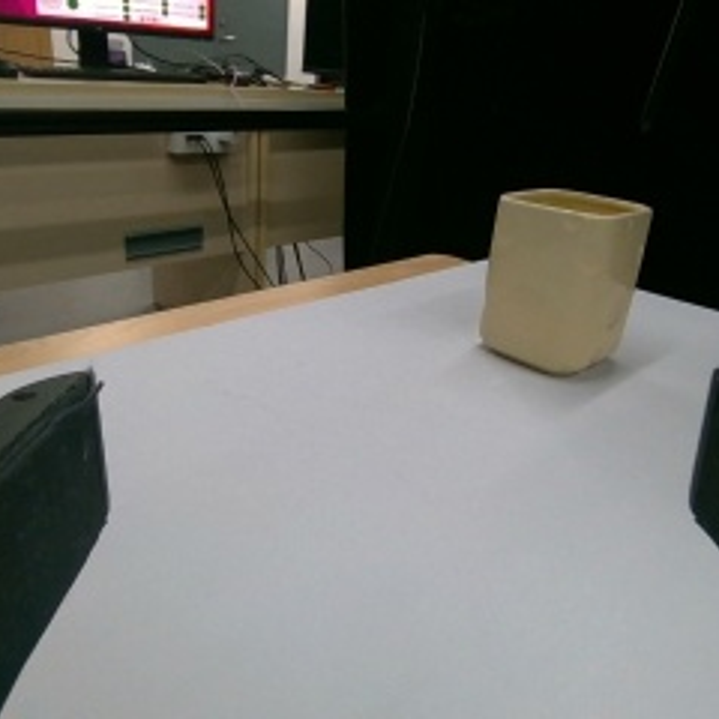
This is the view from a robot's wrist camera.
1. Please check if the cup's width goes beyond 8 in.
No
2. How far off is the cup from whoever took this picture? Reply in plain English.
In this image, the depth of the cup is roughly 15.7 in.
